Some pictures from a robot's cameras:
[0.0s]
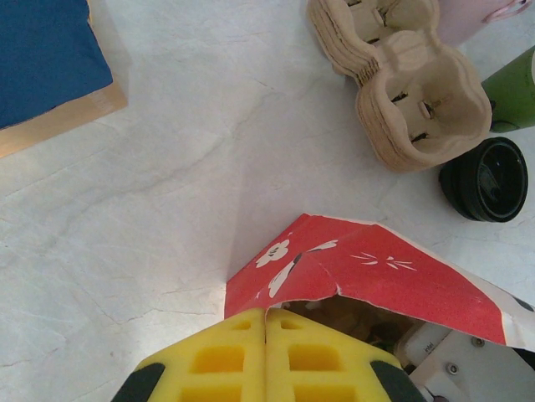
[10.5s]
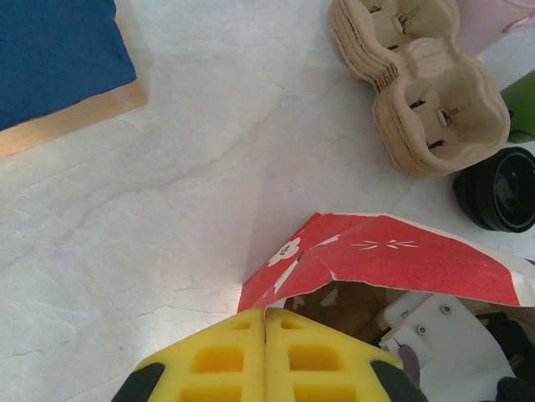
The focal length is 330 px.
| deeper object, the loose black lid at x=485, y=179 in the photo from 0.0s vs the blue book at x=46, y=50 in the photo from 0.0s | the loose black lid |
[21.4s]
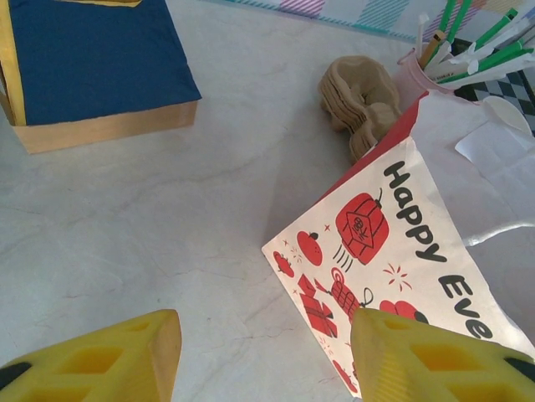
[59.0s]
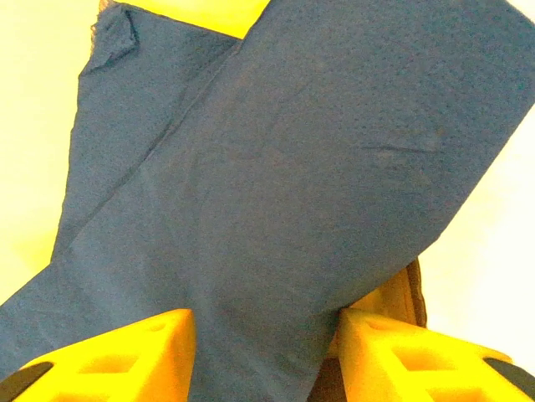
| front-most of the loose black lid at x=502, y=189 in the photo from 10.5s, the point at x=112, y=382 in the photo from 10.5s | the point at x=112, y=382 in the photo from 10.5s |
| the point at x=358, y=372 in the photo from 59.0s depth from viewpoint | 7.5 cm |
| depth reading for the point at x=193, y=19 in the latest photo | 10.6 cm |
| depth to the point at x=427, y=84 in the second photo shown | 31.1 cm |
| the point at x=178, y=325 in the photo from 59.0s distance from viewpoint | 7.8 cm |
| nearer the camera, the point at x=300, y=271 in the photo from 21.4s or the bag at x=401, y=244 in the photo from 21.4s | the bag at x=401, y=244 in the photo from 21.4s |
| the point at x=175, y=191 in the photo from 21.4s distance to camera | 42.2 cm |
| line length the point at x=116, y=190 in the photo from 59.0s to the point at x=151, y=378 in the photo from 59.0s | 9.6 cm |
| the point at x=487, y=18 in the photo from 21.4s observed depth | 73.6 cm |
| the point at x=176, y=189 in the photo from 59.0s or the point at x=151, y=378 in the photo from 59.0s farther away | the point at x=176, y=189 in the photo from 59.0s |
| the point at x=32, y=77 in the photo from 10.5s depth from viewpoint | 28.9 cm |
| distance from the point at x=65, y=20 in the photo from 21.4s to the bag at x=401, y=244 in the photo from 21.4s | 48.7 cm |
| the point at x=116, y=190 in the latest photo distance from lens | 13.8 cm |
